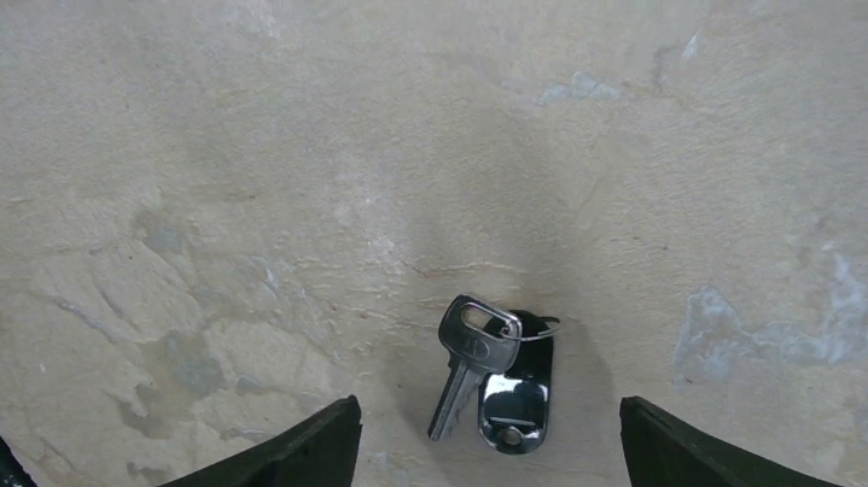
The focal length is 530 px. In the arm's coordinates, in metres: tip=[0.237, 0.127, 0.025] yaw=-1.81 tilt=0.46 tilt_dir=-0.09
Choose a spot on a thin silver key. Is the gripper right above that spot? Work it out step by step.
Thin silver key: at (482, 352)
Going straight down, the gripper lands at: (493, 370)
Error right in the picture ≈ -0.003 m
Error up in the picture ≈ 0.005 m
Picture right, in the arm's axes = (cos(yaw), sin(yaw)) = (cos(-1.81), sin(-1.81)) = (-0.237, -0.972)
Picture up, in the arm's axes = (-sin(yaw), cos(yaw)) = (0.972, -0.237)
Move = error right × picture right + error up × picture up = -0.003 × (-0.237, -0.972) + 0.005 × (0.972, -0.237) = (0.006, 0.002) m
Goal = tip + move = (0.237, 0.127) + (0.006, 0.002) = (0.243, 0.129) m
Distance to move = √(0.006² + 0.002²) = 0.006 m
Lined up (within 0.02 m)? 0.006 < 0.02, so yes
